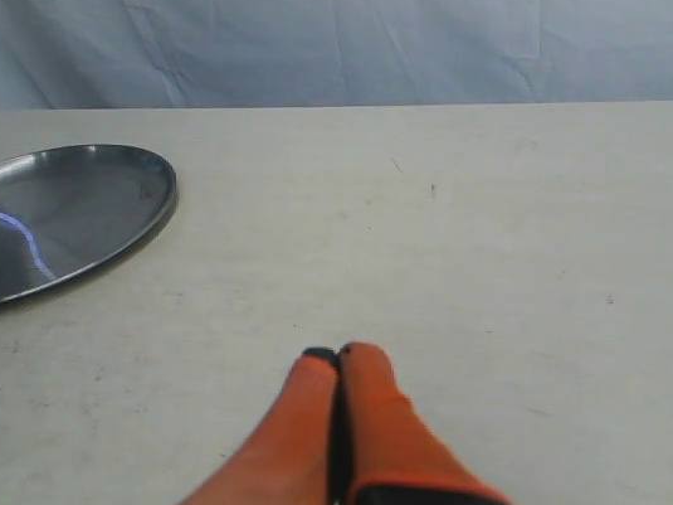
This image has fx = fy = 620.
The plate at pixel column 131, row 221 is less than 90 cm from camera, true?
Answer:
yes
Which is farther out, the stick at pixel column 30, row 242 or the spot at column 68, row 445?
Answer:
the stick at pixel column 30, row 242
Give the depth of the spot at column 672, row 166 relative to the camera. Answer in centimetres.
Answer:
about 50.4 cm
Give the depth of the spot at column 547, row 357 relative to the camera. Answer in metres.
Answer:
about 0.353 m
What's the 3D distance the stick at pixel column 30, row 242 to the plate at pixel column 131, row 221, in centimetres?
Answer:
about 8.2 cm
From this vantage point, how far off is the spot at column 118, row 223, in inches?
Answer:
about 20.9 in
